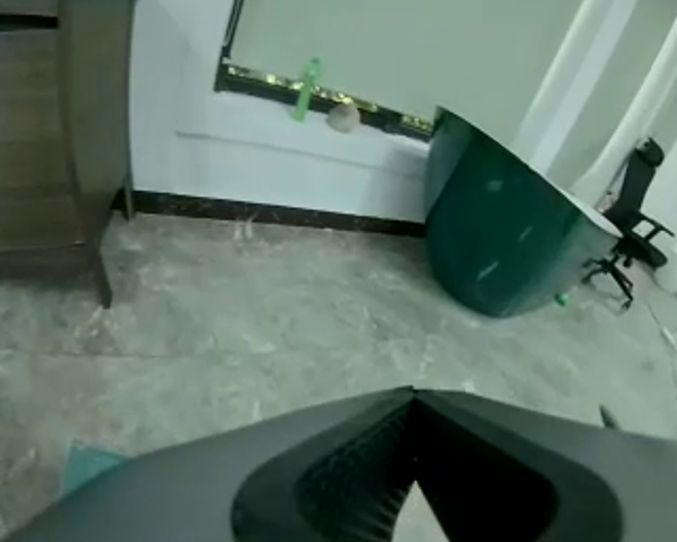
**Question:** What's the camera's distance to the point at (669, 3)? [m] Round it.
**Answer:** approximately 0.95 m

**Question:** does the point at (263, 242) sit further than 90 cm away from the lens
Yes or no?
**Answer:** yes

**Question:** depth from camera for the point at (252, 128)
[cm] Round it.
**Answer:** approximately 108 cm

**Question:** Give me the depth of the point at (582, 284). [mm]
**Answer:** approximately 1847 mm

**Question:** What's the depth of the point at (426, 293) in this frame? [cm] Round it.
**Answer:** approximately 131 cm

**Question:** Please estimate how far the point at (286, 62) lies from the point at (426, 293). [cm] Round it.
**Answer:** approximately 108 cm

